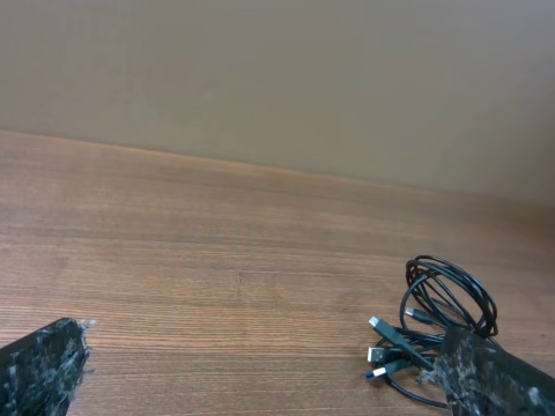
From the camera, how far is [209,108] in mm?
584

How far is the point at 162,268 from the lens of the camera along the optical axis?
1.199ft

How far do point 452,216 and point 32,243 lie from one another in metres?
0.605

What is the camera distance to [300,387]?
28.8 centimetres

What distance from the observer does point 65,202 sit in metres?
0.419

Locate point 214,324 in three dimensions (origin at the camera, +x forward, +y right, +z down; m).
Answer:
(0.322, -0.055, 0.100)

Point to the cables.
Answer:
(439, 326)

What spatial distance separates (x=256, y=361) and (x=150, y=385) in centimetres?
8.2

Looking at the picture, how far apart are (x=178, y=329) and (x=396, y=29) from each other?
523 mm

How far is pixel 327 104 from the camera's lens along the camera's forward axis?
613 millimetres

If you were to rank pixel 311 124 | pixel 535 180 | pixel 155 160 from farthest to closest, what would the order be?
pixel 535 180, pixel 311 124, pixel 155 160

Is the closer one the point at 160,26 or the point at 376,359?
the point at 376,359

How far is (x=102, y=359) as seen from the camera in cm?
26.7

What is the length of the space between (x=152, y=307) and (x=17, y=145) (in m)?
0.361

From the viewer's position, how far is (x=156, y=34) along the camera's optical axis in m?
0.517

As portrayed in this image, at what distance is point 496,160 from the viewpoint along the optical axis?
28.58 inches

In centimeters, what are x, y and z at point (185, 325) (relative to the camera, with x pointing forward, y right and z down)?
(31.3, -7.8, 9.9)
